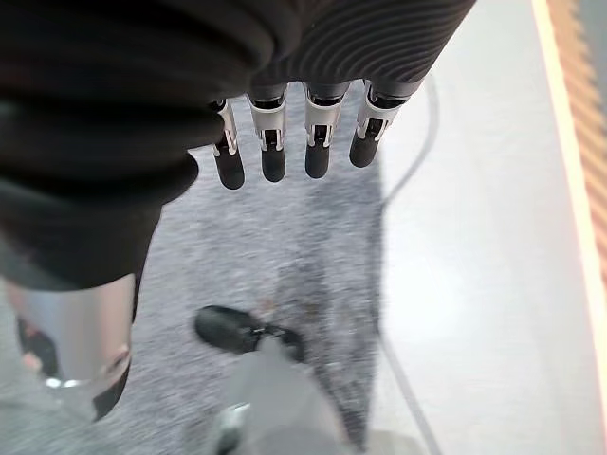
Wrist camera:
Quick one: the spot at pixel x=190, y=315 nearer the lens than the spot at pixel x=522, y=85? -> Yes
What's the camera depth reading for the spot at pixel x=53, y=432? Roughly is fine. -> 20 inches
Say which is nearer to the lens: the spot at pixel x=170, y=357 or the spot at pixel x=182, y=90. -> The spot at pixel x=182, y=90
Please tell me the depth of the spot at pixel x=325, y=303 as seen from the camera. Roughly is fine. -> 22 inches
What is the distance between the camera and the spot at pixel x=441, y=244? Roughly is fine. -> 23 inches
how far apart the spot at pixel x=190, y=315 and the spot at pixel x=441, y=244
Roughly is fine. -> 20 inches
